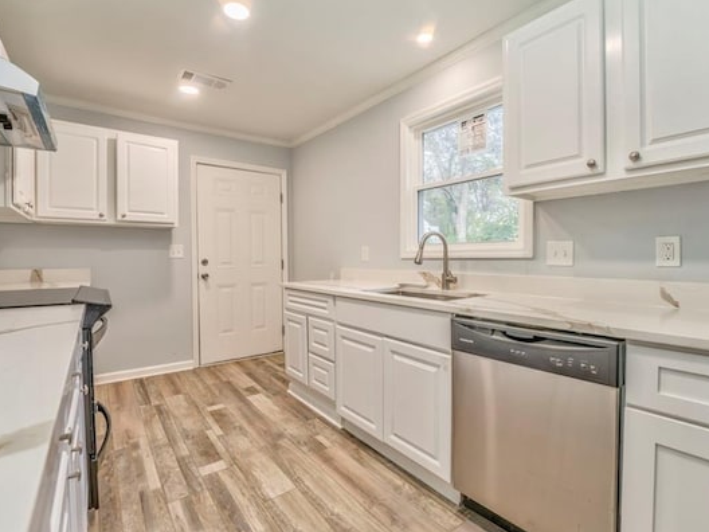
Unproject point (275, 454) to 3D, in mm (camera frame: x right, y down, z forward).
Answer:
(-436, 1050, 2060)

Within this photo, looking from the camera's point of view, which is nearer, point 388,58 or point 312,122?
point 388,58

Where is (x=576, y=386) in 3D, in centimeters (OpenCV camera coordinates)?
(73, 39, 120)

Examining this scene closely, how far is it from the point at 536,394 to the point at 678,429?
0.38m

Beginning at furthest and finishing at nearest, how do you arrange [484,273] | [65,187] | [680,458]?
[65,187] → [484,273] → [680,458]

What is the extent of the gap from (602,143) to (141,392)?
3.44 meters

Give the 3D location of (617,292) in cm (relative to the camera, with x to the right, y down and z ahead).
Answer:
(117, 12, 162)

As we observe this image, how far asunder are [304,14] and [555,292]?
6.44 feet

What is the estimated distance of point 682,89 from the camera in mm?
1218

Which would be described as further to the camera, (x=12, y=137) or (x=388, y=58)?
(x=388, y=58)

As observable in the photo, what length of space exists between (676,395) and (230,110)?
347 cm

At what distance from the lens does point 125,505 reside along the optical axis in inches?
65.7

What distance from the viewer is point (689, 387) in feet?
3.29

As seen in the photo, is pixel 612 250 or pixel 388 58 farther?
pixel 388 58

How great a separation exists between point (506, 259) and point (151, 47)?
98.4 inches

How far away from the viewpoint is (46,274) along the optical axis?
9.50 ft

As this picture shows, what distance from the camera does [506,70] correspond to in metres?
1.69

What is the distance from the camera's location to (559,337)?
4.06ft

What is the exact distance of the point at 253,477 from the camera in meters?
1.86

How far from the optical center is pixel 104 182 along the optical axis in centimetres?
293

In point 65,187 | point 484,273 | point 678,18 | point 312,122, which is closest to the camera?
point 678,18

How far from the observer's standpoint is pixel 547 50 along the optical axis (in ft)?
5.07

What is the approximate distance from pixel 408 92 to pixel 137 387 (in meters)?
3.22
